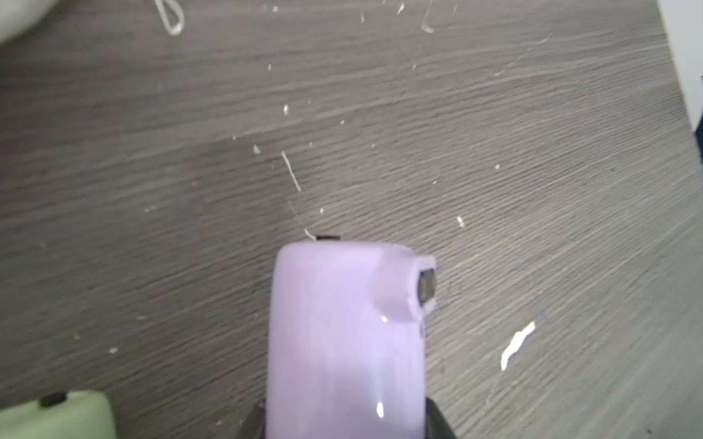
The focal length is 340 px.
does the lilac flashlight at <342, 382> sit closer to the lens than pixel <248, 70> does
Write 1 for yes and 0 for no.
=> 1
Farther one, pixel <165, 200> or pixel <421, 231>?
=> pixel <421, 231>
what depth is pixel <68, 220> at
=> 10.4 cm
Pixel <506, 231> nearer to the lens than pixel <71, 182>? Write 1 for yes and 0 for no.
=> 0
